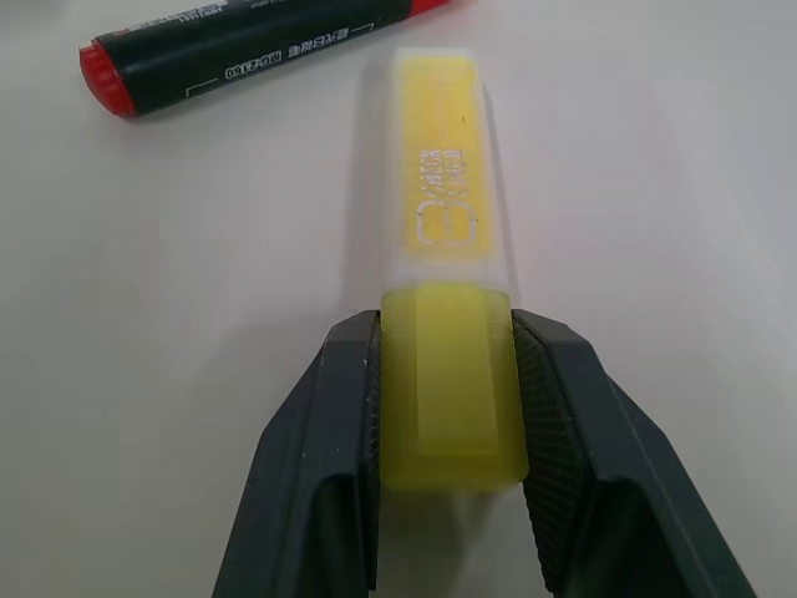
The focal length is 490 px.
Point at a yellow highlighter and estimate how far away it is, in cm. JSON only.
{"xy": [452, 417], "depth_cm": 7.6}
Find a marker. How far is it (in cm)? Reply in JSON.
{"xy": [145, 67], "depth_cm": 11.4}
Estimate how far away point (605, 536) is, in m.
0.061
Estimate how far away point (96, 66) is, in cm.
11.1
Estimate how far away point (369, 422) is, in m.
0.064
